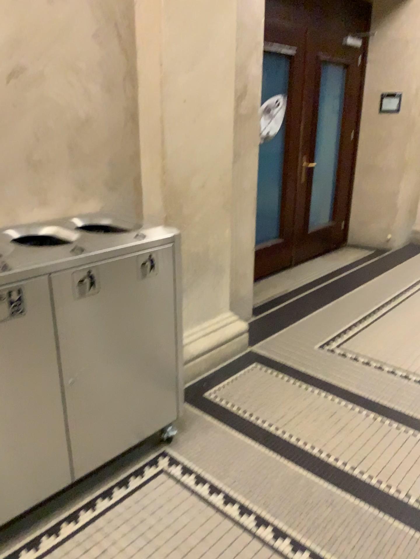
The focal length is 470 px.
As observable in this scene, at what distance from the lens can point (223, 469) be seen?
6.64 ft

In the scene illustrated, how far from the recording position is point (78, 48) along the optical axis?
79.9 inches

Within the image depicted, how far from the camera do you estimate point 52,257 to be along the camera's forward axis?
158cm

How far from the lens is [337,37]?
178 inches

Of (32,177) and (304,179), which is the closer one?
(32,177)

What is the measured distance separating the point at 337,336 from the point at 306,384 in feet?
2.32

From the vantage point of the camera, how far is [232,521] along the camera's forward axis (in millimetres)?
1759

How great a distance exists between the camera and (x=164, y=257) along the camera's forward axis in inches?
73.6

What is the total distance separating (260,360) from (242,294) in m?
0.61

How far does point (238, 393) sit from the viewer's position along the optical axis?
2598 millimetres

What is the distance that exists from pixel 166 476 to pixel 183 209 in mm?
1303

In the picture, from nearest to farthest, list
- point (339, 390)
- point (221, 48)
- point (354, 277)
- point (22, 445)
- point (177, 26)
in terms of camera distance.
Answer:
1. point (22, 445)
2. point (177, 26)
3. point (221, 48)
4. point (339, 390)
5. point (354, 277)

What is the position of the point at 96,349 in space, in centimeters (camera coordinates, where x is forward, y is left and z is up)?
(172, 42, -26)

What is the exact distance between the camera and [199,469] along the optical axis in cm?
202

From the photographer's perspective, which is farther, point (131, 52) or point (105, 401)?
point (131, 52)

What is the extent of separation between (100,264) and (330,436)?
1387 mm

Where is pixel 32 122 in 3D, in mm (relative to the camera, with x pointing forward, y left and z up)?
(1953, 744, 651)

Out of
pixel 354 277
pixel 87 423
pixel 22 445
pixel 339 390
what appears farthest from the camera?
pixel 354 277

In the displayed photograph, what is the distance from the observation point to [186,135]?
2377 millimetres

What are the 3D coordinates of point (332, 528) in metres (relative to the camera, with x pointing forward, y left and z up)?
(1.74, -0.45, -0.93)

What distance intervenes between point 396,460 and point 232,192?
1.82 meters

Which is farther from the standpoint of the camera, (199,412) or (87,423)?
(199,412)

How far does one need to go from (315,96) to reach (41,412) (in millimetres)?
4009
